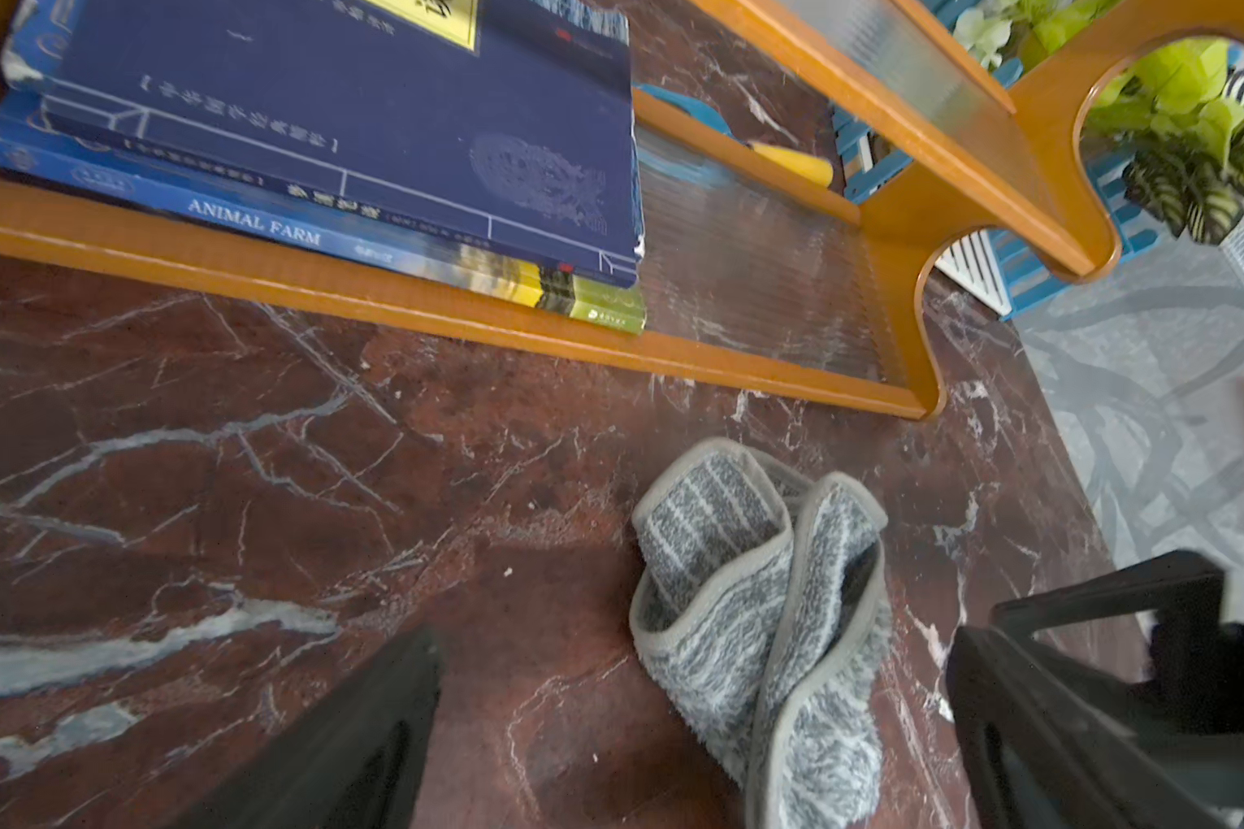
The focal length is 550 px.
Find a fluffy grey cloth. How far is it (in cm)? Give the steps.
Location: (758, 602)
Opposite edges: (634, 635), (888, 642)
Size in pixels = √((888 - 634)² + (642 - 635)²) = 254 px
Actual size ≈ 9.9 cm
Depth = focal length · actual size / size in pixels = 550 · 9.9 / 254 = 21.4 cm
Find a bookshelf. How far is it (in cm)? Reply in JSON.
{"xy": [802, 324], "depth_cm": 39.9}
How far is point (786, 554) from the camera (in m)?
0.22
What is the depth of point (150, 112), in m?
0.16
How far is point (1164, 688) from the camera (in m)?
0.19
